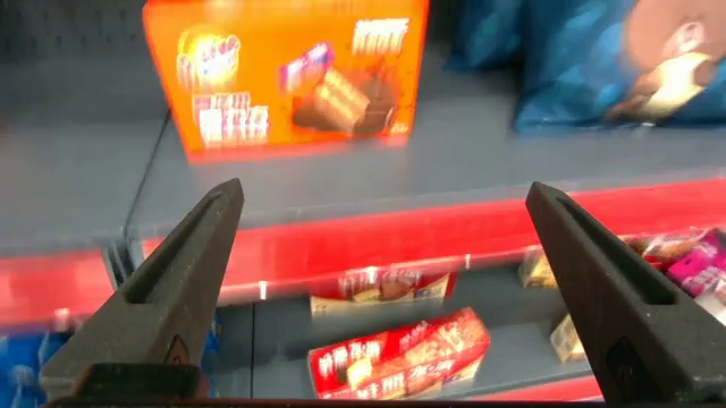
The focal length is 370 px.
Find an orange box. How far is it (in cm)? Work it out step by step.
Location: (288, 71)
Edge pixels: (160, 77), (418, 77)
Span in pixels = 418 − 160 = 258 px
Real span ≈ 18.5 cm
Depth = focal length × real span ÷ span in pixels = 370 × 18.5 ÷ 258 = 26.5 cm
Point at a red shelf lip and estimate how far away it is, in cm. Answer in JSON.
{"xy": [57, 288], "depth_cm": 22.0}
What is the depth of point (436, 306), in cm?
66.4
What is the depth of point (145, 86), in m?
0.371
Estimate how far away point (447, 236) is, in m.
0.257
